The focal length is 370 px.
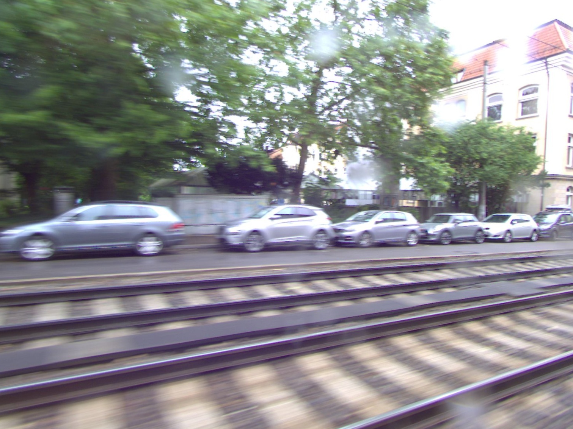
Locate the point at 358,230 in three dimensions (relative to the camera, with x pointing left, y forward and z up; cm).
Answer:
(-275, 1433, -58)

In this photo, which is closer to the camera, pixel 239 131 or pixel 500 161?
pixel 239 131

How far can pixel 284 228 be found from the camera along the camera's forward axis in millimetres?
12474

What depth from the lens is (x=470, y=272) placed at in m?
9.28

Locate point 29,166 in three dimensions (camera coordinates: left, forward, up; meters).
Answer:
(10.11, 14.71, 1.80)

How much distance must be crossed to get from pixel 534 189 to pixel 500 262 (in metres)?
26.0

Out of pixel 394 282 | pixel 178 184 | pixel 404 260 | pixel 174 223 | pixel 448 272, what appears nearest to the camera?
pixel 394 282

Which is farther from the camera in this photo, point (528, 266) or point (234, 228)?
point (234, 228)

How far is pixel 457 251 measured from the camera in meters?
12.9

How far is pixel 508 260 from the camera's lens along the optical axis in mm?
11171

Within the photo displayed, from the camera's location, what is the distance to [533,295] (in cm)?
630

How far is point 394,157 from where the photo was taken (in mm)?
20395

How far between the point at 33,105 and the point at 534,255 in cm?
1534

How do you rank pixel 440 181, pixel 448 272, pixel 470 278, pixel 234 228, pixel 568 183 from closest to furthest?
1. pixel 470 278
2. pixel 448 272
3. pixel 234 228
4. pixel 440 181
5. pixel 568 183

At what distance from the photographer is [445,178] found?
22.7 metres

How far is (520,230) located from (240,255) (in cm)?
1634

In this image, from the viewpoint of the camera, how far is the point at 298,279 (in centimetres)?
746

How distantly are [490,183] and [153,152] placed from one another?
77.2ft

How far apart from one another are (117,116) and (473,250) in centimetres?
1216

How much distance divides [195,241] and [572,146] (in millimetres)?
34584

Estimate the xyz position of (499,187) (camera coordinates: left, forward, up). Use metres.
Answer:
(-15.22, 26.60, 1.83)

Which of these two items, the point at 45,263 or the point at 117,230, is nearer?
the point at 45,263

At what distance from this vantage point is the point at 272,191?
2109 centimetres
